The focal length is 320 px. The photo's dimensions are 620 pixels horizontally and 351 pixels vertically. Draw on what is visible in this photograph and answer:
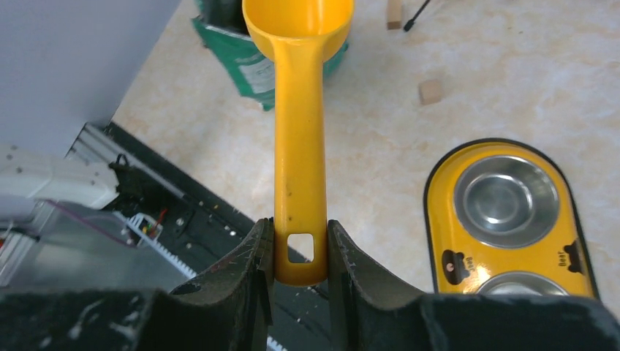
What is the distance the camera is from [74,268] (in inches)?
28.31

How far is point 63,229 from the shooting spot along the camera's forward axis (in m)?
0.750

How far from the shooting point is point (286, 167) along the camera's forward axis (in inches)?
5.28

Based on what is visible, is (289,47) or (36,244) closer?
(289,47)

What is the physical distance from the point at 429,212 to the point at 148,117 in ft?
2.127

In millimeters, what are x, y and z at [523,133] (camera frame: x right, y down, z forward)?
(349, -72, 512)

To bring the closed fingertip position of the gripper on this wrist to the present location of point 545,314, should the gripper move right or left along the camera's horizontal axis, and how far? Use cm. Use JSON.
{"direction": "right", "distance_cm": 2.8}

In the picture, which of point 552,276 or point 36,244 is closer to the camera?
point 552,276

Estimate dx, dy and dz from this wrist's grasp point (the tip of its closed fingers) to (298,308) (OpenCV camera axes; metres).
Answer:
(-0.017, 0.213, 0.413)

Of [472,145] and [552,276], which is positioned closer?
[552,276]

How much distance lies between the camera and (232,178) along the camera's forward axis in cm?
64.9

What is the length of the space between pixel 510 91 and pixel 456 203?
0.221 metres

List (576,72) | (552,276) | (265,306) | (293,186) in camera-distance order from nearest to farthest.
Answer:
1. (265,306)
2. (293,186)
3. (552,276)
4. (576,72)

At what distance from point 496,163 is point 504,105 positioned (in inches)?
4.50

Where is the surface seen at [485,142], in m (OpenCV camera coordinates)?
(0.293, -0.058, 0.525)

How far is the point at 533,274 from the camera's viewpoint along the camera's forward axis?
0.437 m

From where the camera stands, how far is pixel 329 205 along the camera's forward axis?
58.3 cm

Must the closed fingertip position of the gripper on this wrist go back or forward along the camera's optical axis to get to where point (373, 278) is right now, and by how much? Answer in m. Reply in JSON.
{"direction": "back", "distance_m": 0.070}

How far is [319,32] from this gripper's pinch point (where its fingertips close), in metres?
0.100

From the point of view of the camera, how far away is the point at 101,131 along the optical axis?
777 mm

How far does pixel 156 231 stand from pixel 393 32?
0.629 meters

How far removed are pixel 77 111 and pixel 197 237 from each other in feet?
1.491

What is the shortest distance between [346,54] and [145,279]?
620 millimetres

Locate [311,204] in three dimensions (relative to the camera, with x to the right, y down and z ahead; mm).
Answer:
(1, 11, 133)

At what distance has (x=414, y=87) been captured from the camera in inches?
22.62

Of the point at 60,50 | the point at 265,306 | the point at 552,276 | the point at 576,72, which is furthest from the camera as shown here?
the point at 60,50

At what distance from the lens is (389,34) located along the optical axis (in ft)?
1.985
